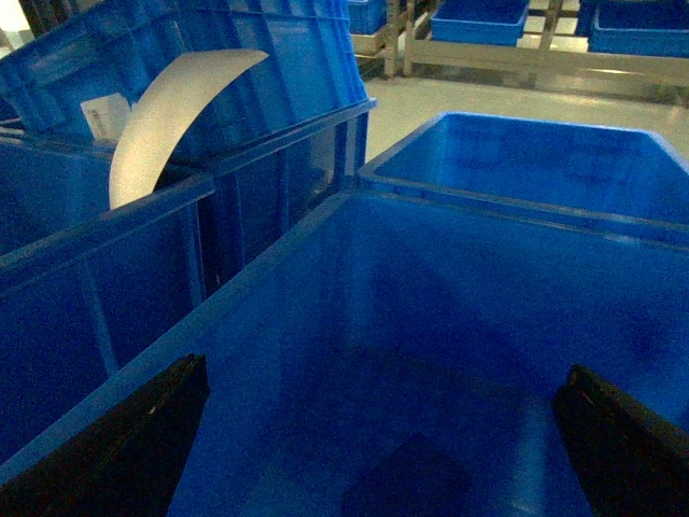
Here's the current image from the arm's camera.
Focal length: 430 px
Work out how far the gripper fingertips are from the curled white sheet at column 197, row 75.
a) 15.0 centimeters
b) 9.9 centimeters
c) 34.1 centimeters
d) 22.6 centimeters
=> c)
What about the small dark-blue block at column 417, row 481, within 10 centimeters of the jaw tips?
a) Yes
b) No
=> b)
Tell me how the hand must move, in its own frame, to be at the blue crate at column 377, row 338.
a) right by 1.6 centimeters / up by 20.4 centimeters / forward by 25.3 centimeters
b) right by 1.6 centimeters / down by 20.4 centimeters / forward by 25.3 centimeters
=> b)
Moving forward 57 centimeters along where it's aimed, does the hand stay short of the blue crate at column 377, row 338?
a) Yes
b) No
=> b)
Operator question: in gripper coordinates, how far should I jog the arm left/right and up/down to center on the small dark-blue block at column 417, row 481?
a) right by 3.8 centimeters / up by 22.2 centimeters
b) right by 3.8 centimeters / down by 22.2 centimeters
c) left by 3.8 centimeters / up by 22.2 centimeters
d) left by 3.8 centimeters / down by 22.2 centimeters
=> b)
